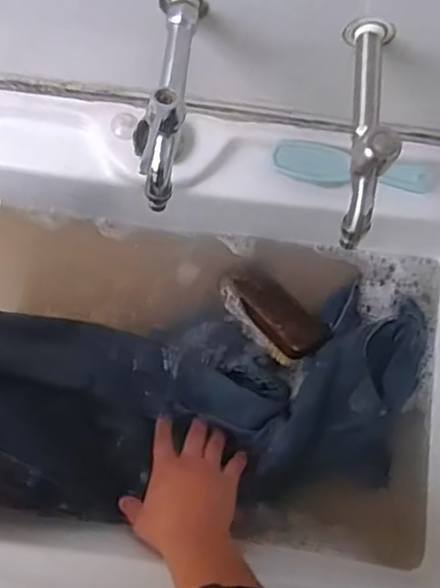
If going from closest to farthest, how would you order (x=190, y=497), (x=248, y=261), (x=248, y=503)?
(x=190, y=497) < (x=248, y=503) < (x=248, y=261)

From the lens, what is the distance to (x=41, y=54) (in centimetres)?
138.5

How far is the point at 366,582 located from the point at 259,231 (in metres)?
0.406

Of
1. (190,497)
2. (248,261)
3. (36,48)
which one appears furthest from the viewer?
(36,48)

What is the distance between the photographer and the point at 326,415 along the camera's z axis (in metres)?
0.730

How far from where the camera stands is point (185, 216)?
73.3cm

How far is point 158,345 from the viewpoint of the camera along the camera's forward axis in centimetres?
73.2

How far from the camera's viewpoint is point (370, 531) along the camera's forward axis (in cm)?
69.4

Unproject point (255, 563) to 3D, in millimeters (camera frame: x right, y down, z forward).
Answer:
(39, 297, 687)

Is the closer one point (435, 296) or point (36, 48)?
point (435, 296)

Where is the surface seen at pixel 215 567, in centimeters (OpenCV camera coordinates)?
(-0.4, 24.2, 54.8)

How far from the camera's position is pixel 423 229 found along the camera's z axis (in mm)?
811

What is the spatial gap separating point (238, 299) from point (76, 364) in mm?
209

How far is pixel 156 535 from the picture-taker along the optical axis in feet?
1.883

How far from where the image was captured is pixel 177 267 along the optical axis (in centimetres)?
73.6

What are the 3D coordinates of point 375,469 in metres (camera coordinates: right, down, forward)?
(0.174, 0.197, 0.710)

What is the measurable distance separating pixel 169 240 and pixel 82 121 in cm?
16.3

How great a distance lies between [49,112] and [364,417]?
1.587 feet

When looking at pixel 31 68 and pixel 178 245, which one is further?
pixel 31 68

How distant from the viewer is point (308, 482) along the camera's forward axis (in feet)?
2.348

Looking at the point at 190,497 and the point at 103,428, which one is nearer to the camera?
the point at 190,497

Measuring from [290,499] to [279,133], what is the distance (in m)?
0.403

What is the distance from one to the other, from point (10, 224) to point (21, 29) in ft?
2.560
